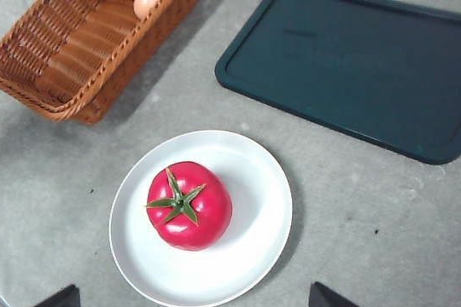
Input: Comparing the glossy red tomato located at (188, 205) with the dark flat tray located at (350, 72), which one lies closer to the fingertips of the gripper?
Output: glossy red tomato
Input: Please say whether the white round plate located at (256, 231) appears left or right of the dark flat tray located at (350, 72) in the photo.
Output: left
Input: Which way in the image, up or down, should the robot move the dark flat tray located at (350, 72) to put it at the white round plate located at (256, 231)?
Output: down
